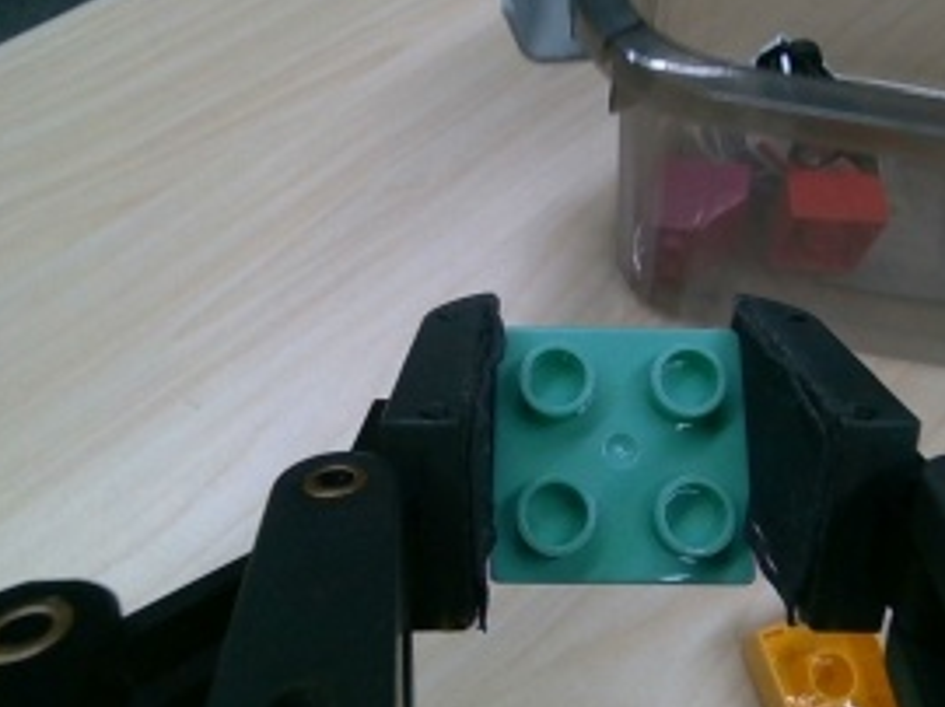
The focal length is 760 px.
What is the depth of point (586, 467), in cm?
9.5
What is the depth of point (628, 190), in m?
0.217
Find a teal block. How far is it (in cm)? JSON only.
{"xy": [617, 418], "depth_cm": 9.6}
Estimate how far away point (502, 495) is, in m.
0.093
